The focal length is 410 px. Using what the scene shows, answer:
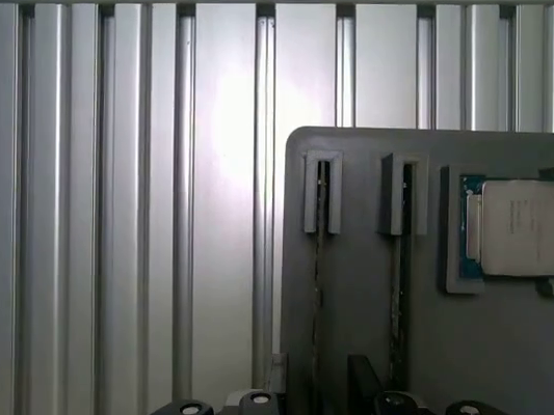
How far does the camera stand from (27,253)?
20.7 centimetres

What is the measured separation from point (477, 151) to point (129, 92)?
172 mm

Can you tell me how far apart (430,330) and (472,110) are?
10.9 centimetres

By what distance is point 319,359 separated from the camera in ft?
0.621

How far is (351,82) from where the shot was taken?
203 millimetres

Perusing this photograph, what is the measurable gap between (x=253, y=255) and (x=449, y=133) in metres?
0.111

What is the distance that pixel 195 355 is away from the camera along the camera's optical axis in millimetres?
201

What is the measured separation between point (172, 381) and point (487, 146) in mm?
190

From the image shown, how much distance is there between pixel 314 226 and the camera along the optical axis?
0.170 meters

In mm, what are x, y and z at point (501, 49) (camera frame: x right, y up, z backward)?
(112, 79, -200)

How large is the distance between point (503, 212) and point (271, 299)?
0.113 m

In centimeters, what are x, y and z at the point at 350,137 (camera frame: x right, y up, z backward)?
(3.5, 3.3, -19.3)

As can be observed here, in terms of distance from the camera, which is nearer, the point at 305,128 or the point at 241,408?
the point at 241,408

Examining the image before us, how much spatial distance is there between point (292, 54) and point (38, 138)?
133 mm

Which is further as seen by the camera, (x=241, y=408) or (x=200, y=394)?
(x=200, y=394)

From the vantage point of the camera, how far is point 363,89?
201 mm

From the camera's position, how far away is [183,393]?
203mm

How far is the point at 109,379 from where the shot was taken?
8.00 inches

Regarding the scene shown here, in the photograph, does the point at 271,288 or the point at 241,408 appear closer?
the point at 241,408

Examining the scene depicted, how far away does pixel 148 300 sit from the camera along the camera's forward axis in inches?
8.01

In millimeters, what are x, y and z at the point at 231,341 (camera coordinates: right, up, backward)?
(-22, -66, -201)
